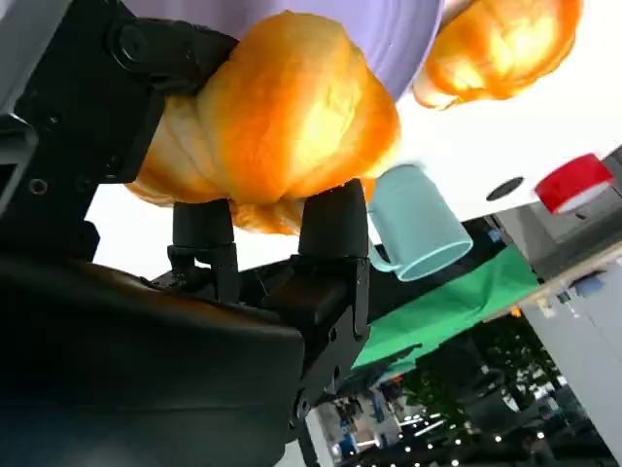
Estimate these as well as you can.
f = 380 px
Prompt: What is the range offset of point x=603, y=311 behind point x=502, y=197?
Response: 1.55m

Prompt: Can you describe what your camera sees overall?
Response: My black gripper is at a puffy, golden-orange bread-like item above a white surface, with a purple dish and another similar item nearby. A light blue-green mug and a red roll-shaped object are also in view. Beyond the table there is a green cloth-like sheet and a dim background with plants and small lights.

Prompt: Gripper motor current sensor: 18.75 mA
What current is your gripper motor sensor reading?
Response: My gripper motor current sensor reads 18.75 mA.

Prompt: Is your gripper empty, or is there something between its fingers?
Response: Something is between them

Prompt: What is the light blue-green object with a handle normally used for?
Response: Holding drinks

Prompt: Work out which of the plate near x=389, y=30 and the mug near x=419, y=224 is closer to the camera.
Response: The plate

